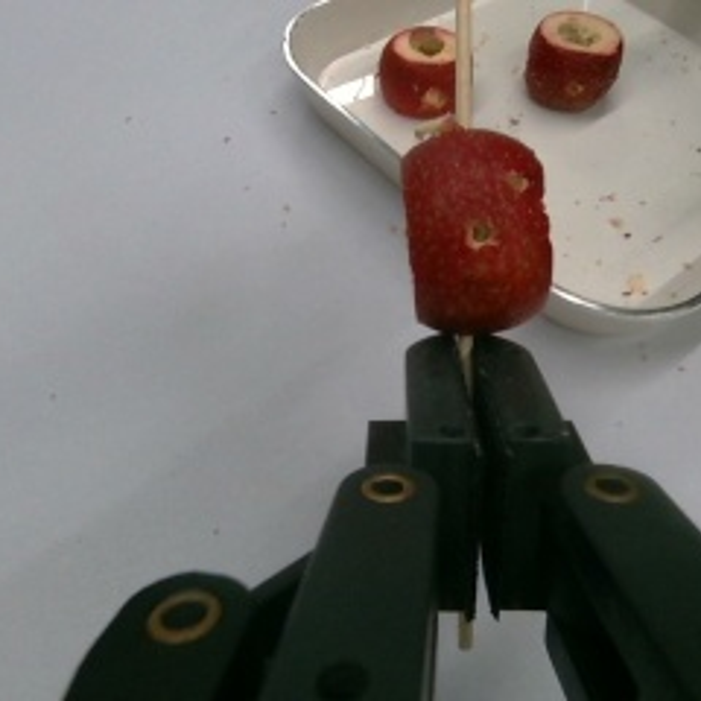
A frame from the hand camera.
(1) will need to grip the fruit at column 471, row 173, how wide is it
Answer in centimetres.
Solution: 1.9 cm.
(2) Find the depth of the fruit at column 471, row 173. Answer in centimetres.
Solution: 8.7 cm.
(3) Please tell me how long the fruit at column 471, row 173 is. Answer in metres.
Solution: 0.029 m.
